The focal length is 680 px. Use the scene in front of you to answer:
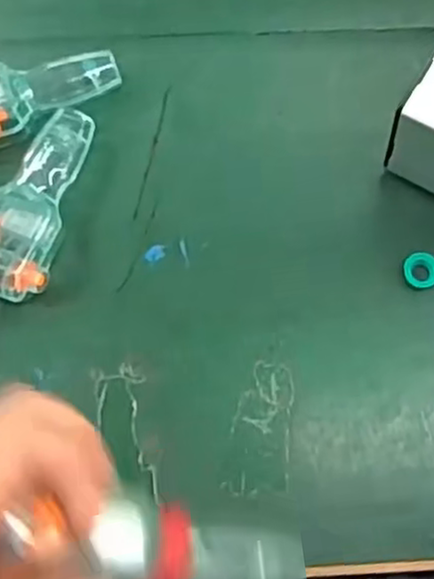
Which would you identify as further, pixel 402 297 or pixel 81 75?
pixel 81 75

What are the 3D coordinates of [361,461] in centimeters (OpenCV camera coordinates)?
(8.2, 9.4, 38.3)

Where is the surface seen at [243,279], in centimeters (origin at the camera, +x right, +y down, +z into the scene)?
(1.7, -0.7, 41.8)

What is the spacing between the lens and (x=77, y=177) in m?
0.450

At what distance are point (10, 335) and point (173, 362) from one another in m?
0.099

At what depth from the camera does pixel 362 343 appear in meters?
0.400

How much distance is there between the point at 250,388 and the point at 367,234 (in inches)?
4.70

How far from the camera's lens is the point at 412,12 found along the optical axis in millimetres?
461

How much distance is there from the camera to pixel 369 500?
1.239ft

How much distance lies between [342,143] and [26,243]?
207 millimetres

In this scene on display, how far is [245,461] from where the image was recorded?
0.388m

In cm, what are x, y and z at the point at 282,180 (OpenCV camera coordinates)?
(4.4, -7.2, 43.9)

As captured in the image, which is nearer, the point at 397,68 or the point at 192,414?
the point at 192,414

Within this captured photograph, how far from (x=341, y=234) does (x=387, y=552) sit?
0.182 metres

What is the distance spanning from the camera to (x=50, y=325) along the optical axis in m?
0.426

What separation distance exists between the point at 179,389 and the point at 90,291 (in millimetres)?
82

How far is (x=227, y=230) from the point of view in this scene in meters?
0.429

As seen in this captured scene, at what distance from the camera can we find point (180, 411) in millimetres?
400

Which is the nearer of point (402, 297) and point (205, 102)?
point (402, 297)

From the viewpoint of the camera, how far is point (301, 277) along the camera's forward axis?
0.415 meters

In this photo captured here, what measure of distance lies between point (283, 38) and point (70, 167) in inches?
6.87
